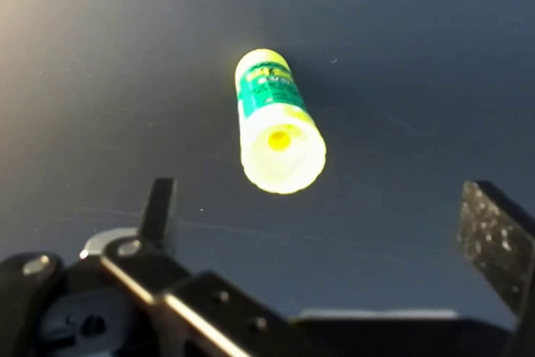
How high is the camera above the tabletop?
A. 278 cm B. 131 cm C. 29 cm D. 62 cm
C.
